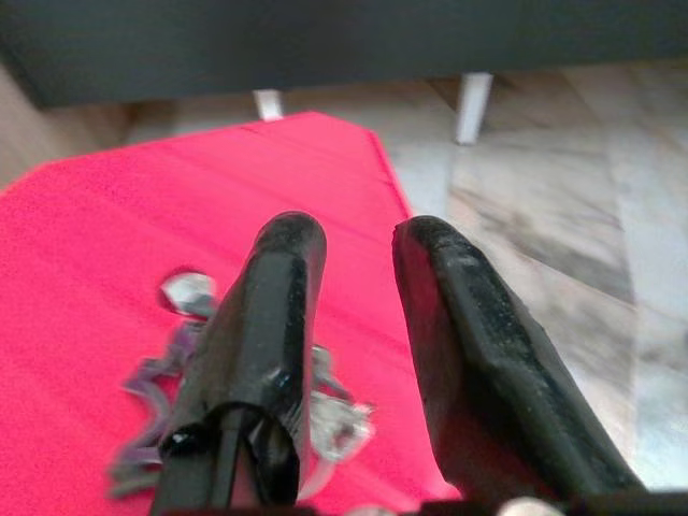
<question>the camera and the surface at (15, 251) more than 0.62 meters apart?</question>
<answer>no</answer>
